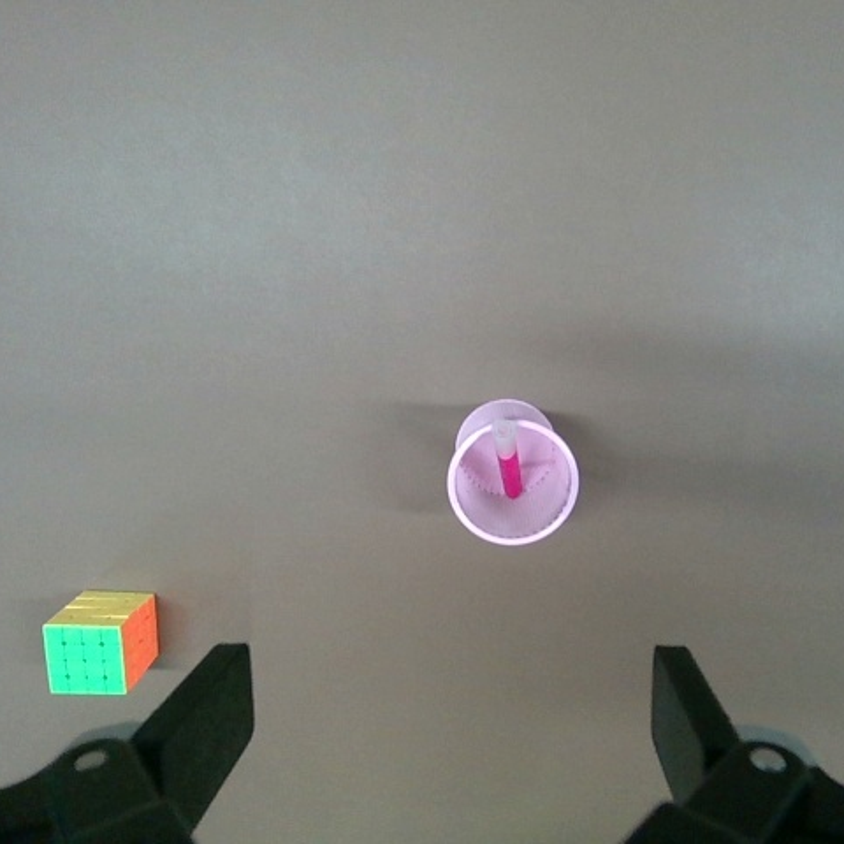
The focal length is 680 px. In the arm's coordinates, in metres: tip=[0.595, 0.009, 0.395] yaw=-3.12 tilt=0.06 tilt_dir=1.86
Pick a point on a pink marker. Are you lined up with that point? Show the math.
Pink marker: pixel (507, 466)
Spot straight below the gripper: (475, 433)
Error right in the picture ≈ 0.024 m
Error up in the picture ≈ -0.015 m
Picture right, in the arm's axes = (cos(yaw), sin(yaw)) = (cos(-3.12), sin(-3.12)) = (-1.000, -0.022)
Picture up, in the arm's axes = (-sin(yaw), cos(yaw)) = (0.022, -1.000)
Move = error right × picture right + error up × picture up = 0.024 × (-1.000, -0.022) + (-0.015) × (0.022, -1.000) = (-0.024, 0.014) m
Goal = tip + move = (0.595, 0.009) + (-0.024, 0.014) = (0.571, 0.023) m
Length of the move = √((-0.024)² + 0.014²) = 0.028 m
Lined up (within 0.02 m)? 0.028 ≥ 0.02, so no
